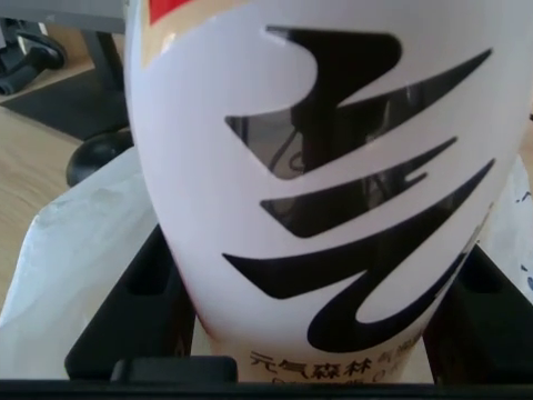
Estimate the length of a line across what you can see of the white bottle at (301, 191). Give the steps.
True span: about 6.2 cm
Opposite edges: (149, 191), (499, 191)
Span in the image = 499 - 149 = 350 px
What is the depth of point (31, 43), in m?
0.622
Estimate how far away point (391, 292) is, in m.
0.067
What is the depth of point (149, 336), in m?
0.071
